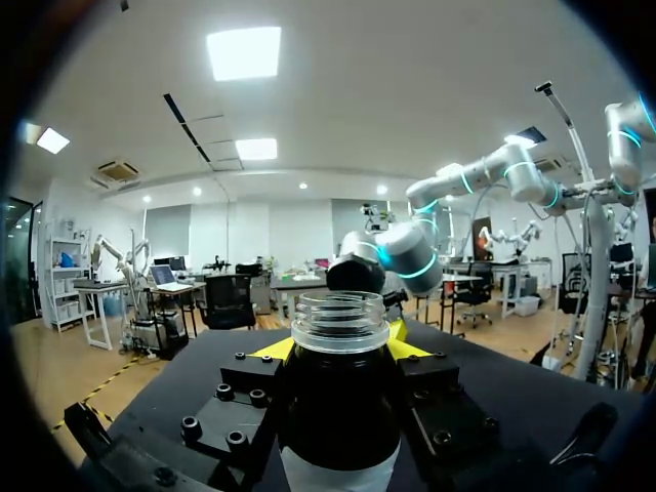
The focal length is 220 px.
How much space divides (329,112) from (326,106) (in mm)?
110

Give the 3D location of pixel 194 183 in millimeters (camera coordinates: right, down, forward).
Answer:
(-2325, -1145, 2905)

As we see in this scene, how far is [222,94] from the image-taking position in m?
1.325

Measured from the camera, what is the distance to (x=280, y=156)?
2730 millimetres

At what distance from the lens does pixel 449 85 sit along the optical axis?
4.316ft

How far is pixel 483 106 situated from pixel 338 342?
260.1 centimetres

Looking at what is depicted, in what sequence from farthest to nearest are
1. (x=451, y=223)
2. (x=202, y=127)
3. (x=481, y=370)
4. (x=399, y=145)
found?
(x=451, y=223), (x=399, y=145), (x=202, y=127), (x=481, y=370)

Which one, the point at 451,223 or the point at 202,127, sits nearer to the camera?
the point at 202,127

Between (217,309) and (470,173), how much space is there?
193.9 cm

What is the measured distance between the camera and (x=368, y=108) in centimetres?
181.1

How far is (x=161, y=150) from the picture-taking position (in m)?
1.828

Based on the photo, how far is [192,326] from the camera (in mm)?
2407

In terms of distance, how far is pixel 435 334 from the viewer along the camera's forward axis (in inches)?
21.42

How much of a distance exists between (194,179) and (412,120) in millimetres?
3198

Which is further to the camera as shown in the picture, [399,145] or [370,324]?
[399,145]

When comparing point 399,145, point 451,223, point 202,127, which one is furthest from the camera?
point 451,223

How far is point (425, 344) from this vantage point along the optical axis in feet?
1.606

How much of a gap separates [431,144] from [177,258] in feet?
16.387

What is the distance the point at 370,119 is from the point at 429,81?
833 millimetres

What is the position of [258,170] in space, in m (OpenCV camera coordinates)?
(-1.168, -1.264, 3.006)

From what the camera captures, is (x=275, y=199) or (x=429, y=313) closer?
(x=429, y=313)

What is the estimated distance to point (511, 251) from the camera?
3.954 metres

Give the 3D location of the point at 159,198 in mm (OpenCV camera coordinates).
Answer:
(-3422, -1073, 3101)
